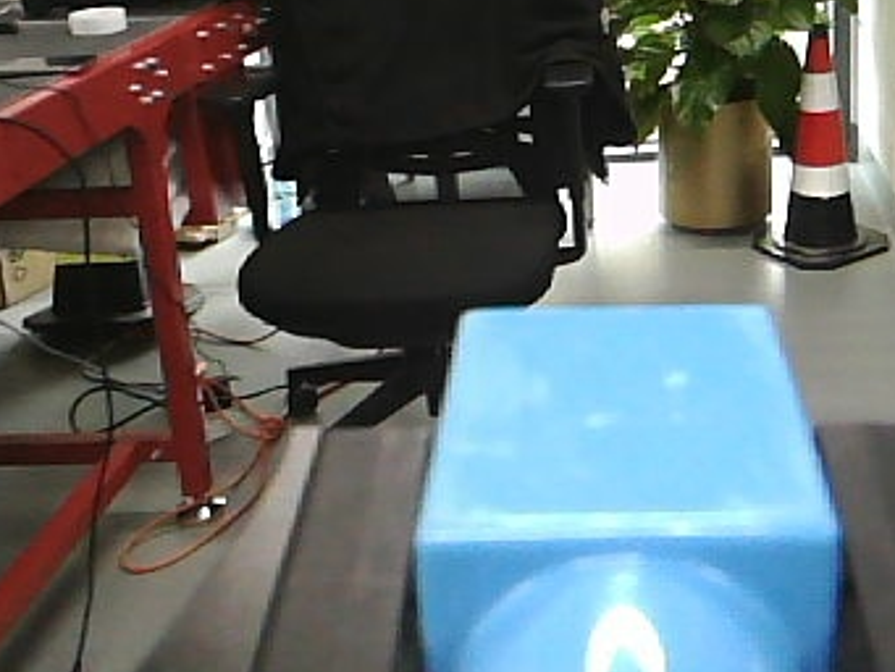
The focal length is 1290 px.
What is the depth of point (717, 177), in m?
3.124
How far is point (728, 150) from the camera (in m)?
3.105
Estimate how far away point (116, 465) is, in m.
2.120
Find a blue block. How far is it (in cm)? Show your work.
Location: (631, 526)
Edge pixels: (418, 573), (838, 573)
Size in pixels = 838 - 418 = 420 px
True size: about 2.7 cm
Distance = focal length * true size / size in pixels = 1290 * 2.7 / 420 = 8.3 cm
